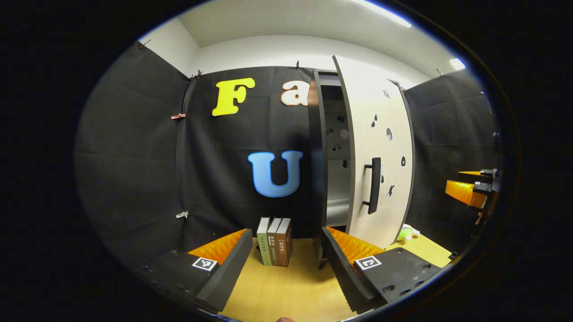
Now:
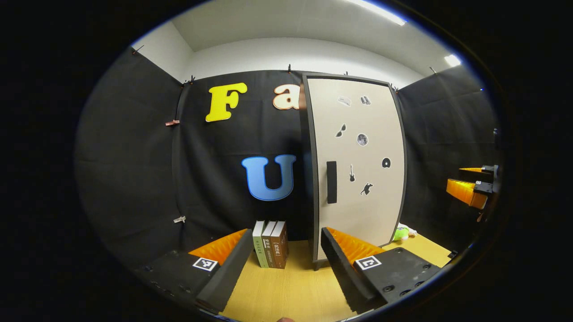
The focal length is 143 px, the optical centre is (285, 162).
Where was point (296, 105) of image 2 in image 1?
[304, 102]
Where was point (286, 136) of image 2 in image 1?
[293, 132]
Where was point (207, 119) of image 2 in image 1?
[214, 113]
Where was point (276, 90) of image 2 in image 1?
[284, 86]
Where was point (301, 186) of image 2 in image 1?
[308, 183]
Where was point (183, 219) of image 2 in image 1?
[186, 214]
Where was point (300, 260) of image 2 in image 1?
[304, 259]
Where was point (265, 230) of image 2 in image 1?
[270, 227]
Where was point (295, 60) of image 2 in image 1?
[303, 57]
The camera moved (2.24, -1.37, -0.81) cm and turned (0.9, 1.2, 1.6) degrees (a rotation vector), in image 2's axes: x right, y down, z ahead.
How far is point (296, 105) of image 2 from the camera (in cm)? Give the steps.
Match in image 1: (304, 102)
Lens distortion: too large to triangulate
Estimated depth ≈ 85.8 cm
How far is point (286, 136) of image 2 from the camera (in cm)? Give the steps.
Match in image 1: (293, 132)
Lens distortion: small
With the camera's turn undone = (293, 132) rotated by (-0.9, -1.2, -1.6) degrees = (289, 134)
Shift in x = 289 − 286 = 3 px, too small to triangulate
Estimated depth ≈ 86.3 cm
